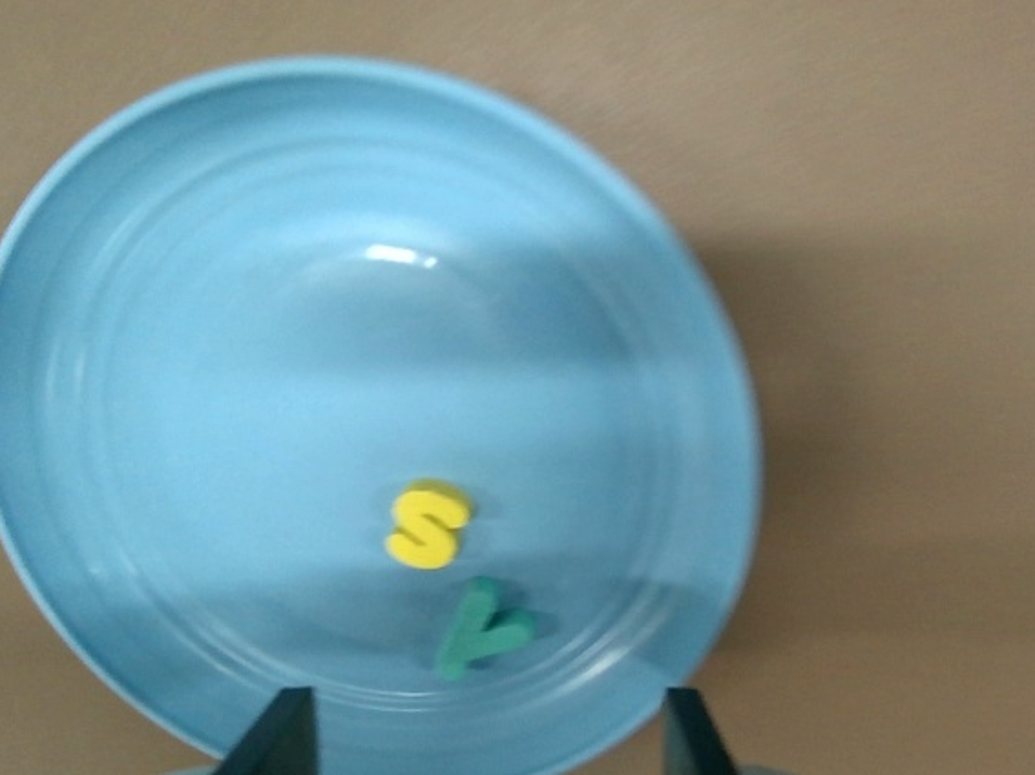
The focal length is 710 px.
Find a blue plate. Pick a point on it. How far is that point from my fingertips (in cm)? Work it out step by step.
Where the fingertips would meet: pixel (490, 712), depth ~ 16.4 cm
Blue plate: pixel (112, 219), depth ~ 16.7 cm
Forward = object depth - fingertip depth = 16.7 - 16.4 = 0.3 cm
Right of the fingertips ~ -9.1 cm
Down from the fingertips ~ -11.6 cm
Distance = sqrt(forward**2 + right**2 + down**2) = sqrt(0.3**2 + (-9.1)**2 + (-11.6)**2) = 14.7 cm
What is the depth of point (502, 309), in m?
0.178
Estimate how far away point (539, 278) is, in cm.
17.3
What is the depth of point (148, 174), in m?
0.162
